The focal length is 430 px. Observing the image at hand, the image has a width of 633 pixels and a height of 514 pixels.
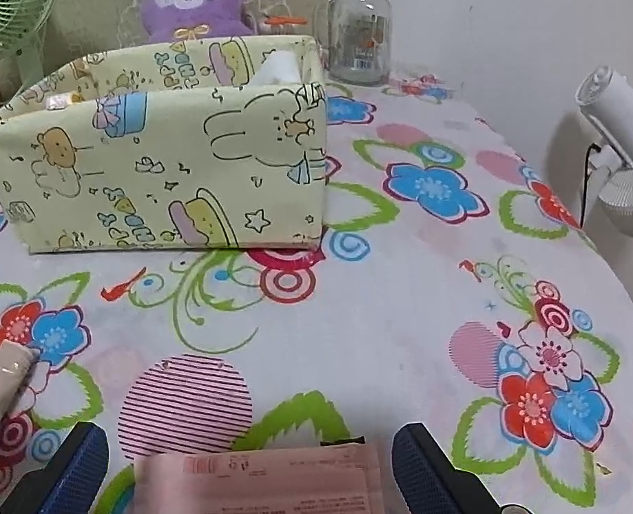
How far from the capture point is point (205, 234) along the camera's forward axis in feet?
0.746

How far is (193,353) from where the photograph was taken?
18.4 cm

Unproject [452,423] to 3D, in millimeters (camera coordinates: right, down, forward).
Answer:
(59, 67, 163)

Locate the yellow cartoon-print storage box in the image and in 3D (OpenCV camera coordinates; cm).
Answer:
(169,166), at (-7.1, -4.6, 19.8)

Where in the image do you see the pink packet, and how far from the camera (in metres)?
(259, 504), 0.125 metres

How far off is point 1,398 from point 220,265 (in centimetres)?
13.6

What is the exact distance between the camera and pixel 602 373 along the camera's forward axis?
184mm

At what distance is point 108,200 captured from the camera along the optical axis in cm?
20.8

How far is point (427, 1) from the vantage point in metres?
0.556

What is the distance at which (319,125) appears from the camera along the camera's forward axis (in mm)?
192

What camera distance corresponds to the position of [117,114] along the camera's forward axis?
176 millimetres

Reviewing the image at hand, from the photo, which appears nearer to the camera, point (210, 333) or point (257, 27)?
point (210, 333)

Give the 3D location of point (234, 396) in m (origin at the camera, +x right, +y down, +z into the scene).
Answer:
(-0.034, 0.058, 0.169)

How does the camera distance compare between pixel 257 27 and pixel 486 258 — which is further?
pixel 257 27

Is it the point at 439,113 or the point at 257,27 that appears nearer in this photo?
the point at 439,113

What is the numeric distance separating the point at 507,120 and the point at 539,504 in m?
0.697

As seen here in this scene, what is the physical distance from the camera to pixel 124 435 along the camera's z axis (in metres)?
0.149

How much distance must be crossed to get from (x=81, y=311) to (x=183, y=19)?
0.407 meters

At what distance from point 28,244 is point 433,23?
62.5cm
